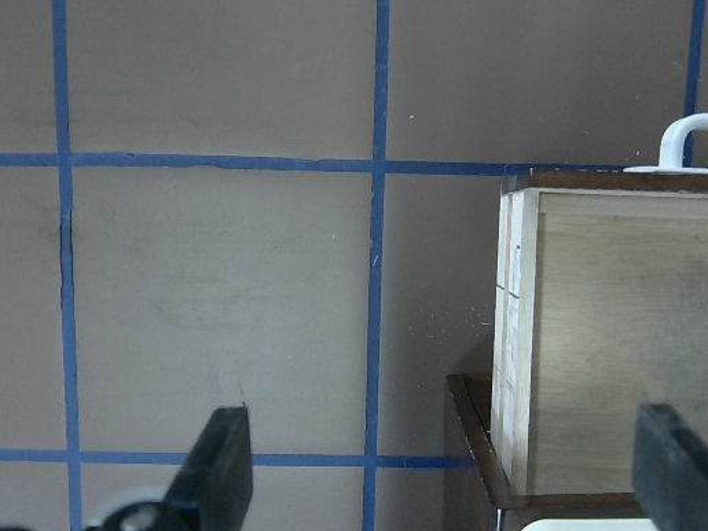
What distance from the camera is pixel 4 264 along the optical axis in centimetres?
51.1

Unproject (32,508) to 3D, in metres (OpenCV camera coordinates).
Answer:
(-0.258, 0.195, 0.536)

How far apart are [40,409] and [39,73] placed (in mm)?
259

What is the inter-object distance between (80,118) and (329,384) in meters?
0.277

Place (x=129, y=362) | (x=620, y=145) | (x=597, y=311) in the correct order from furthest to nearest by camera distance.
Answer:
(x=129, y=362) > (x=620, y=145) > (x=597, y=311)

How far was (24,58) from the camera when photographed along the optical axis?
49.0cm

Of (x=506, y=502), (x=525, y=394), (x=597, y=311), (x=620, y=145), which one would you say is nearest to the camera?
(x=506, y=502)

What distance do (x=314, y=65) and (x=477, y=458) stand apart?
305 millimetres

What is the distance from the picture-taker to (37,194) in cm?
50.3

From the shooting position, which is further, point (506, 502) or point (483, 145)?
point (483, 145)

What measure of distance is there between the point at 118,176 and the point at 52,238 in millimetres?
70

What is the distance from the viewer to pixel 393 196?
1.623ft

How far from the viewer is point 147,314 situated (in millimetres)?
513

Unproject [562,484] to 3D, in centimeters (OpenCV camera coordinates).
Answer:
(12.6, 13.3, 38.3)

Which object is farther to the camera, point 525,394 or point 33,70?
point 33,70

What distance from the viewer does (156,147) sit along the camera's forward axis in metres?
0.496

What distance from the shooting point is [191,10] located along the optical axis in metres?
0.482

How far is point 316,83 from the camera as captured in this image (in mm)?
486

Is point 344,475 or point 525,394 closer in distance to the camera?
point 525,394

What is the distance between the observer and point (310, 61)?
0.484 meters

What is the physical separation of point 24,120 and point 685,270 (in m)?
0.475

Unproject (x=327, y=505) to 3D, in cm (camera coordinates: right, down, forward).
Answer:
(-2.1, 19.5, 52.8)

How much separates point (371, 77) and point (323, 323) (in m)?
0.193
